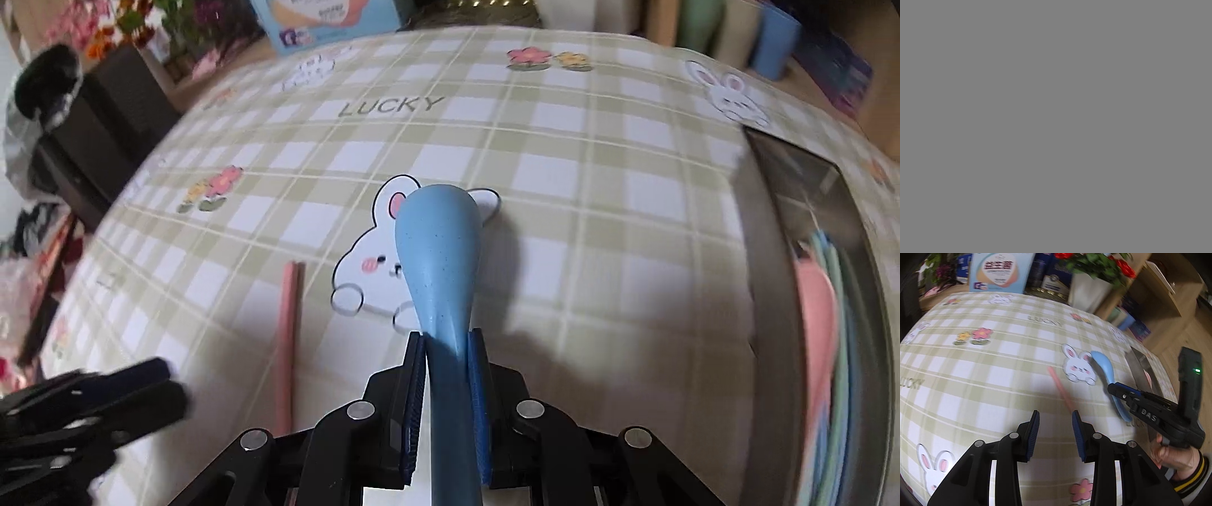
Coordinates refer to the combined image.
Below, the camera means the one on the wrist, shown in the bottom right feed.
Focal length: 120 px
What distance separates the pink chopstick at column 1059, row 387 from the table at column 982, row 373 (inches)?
4.8 inches
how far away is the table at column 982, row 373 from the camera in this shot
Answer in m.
0.155 metres
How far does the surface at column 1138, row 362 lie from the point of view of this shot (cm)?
27.2 centimetres
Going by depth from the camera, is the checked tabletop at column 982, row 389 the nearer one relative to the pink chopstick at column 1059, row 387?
Yes
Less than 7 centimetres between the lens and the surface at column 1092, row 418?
No
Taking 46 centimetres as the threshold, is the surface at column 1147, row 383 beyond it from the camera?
No
